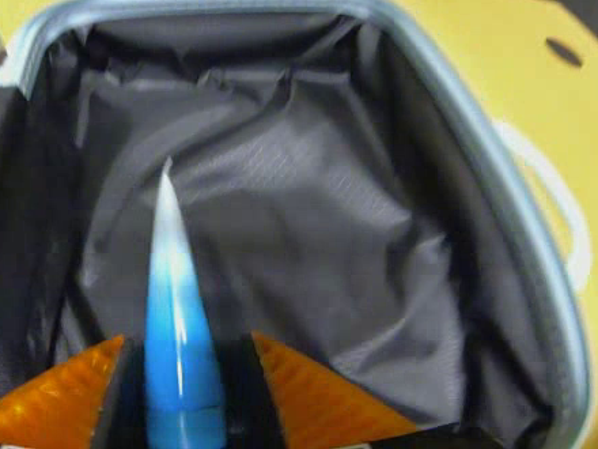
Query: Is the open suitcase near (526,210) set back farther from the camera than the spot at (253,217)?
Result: no
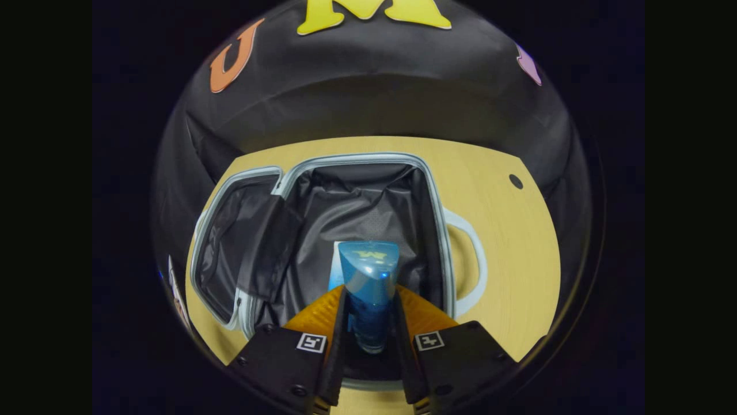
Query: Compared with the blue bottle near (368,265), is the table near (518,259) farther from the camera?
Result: yes
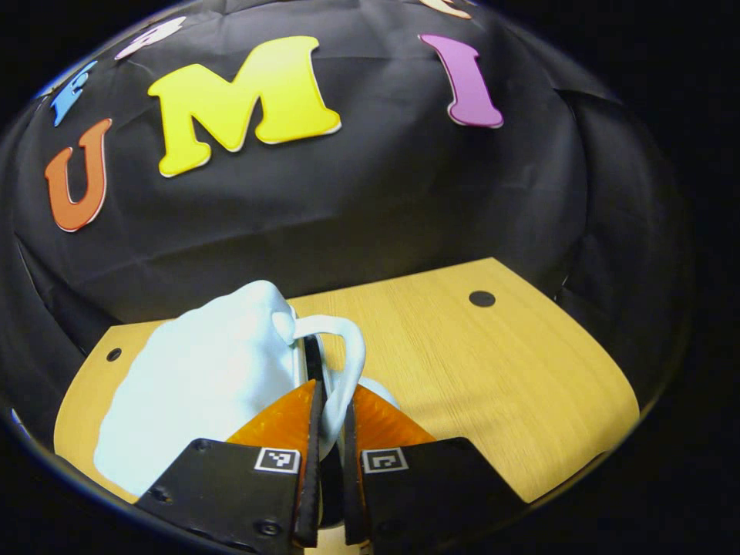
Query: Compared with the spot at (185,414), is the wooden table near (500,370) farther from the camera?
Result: yes
